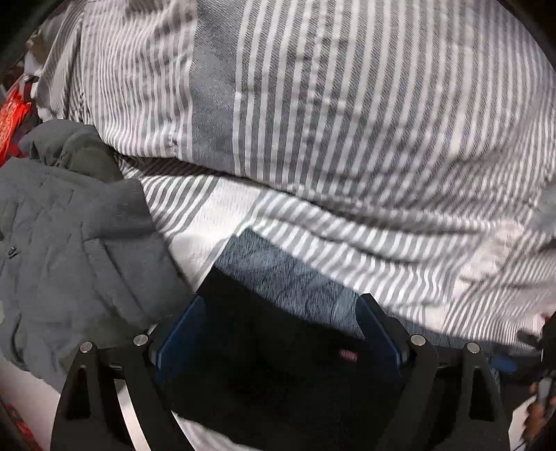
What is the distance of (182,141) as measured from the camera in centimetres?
17.8

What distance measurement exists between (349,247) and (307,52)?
0.578 feet

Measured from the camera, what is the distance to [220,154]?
180 millimetres

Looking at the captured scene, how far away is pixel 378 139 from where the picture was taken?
5.33 inches

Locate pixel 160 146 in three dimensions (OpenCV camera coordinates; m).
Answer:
(-0.123, -0.091, 0.183)

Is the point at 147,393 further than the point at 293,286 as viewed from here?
No

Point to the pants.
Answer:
(288, 368)

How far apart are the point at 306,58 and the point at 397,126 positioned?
0.08 metres

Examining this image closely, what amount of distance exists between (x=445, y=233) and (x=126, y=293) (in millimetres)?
279

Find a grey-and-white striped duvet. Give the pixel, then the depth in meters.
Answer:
[330,121], 0.138 meters

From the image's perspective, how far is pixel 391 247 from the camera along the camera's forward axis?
0.647 feet

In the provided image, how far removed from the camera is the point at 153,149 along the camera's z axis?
0.18 metres

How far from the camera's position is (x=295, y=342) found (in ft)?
0.50

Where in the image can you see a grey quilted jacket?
[70,236]

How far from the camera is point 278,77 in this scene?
0.12 meters

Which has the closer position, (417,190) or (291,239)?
(417,190)

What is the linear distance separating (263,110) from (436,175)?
0.15 m

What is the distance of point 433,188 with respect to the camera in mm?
142

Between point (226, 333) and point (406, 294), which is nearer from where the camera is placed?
point (226, 333)

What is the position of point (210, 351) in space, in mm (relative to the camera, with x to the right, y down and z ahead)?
(-52, 88, 138)
